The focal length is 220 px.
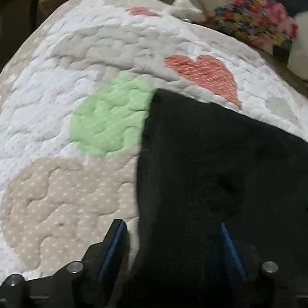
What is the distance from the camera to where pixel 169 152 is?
0.158 m

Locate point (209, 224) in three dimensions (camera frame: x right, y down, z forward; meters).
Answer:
(0.036, 0.046, 0.137)

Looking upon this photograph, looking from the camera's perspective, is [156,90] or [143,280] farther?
[156,90]

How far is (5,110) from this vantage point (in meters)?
0.150

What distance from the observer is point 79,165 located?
14.3 cm

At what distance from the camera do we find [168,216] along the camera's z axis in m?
0.136

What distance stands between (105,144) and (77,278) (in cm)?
10.1

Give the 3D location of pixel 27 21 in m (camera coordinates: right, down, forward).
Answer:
(-0.315, -0.327, 0.401)

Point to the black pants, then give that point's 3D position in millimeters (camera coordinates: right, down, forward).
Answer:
[224,176], at (52, 16, 157)

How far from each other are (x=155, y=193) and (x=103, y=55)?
0.141 m

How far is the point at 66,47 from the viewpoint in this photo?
0.621 feet

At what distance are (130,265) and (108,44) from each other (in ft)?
0.657

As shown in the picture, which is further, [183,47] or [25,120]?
[183,47]

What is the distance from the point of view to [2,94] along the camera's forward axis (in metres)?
0.159

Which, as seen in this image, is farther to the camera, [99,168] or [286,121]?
[286,121]

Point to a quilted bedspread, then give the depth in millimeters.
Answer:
(59,111), 156 millimeters

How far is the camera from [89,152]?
14.9 centimetres

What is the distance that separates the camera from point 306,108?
0.972ft

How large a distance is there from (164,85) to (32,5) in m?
0.450
